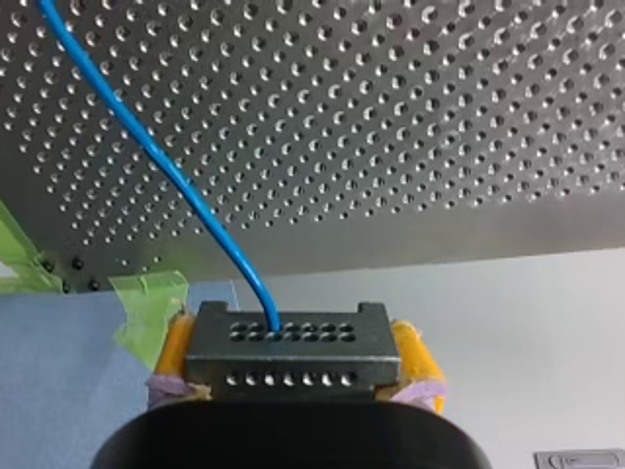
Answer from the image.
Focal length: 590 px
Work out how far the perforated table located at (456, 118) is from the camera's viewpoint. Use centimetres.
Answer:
~39.3 cm
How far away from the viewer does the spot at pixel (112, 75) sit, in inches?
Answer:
~14.8 in
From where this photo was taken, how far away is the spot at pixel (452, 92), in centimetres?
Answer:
~38.0 cm
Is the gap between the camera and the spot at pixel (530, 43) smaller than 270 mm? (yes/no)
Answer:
no
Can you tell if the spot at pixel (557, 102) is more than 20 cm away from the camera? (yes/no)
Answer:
yes
